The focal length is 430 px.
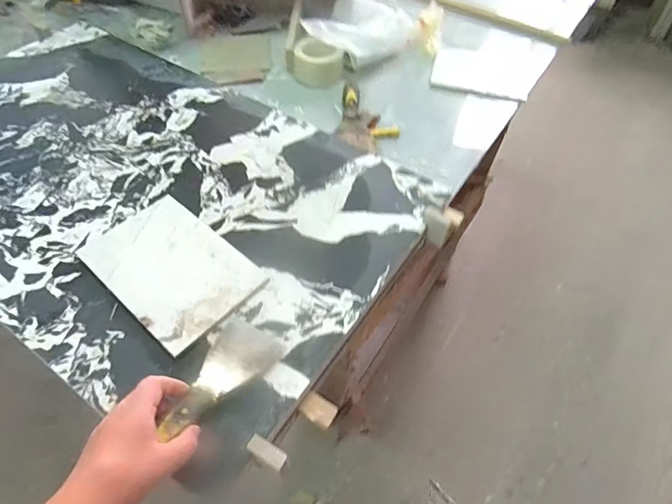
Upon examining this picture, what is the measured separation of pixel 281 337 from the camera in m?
0.52

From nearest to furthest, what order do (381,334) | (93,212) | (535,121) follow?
(93,212) < (381,334) < (535,121)

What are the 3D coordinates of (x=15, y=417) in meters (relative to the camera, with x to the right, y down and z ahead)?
(-1.494, 0.771, 1.990)

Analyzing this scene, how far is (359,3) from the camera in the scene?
0.96 m

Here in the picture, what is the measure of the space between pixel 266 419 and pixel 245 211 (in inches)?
12.11

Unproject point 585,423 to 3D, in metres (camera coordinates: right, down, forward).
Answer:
(0.743, 0.513, 1.277)

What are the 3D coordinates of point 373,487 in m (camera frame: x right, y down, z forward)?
(0.108, 0.687, 1.247)

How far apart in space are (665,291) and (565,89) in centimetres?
135.5

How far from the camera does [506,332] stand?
1.46 meters

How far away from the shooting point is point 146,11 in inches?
42.12

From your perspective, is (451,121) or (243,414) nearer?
(243,414)

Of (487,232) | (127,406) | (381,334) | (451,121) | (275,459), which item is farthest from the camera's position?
(487,232)

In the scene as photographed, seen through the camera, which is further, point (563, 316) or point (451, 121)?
point (563, 316)

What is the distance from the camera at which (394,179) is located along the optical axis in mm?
685

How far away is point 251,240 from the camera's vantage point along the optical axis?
0.62 m

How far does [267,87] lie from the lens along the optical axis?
89.2 cm

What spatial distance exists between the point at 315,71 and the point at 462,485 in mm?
1218

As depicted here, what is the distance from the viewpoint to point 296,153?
726mm

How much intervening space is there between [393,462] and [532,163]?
167.8 cm

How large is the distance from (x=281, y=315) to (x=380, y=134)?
16.81 inches

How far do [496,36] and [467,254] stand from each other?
2.705ft

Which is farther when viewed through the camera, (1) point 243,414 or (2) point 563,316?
(2) point 563,316

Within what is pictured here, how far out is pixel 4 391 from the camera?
196.8cm
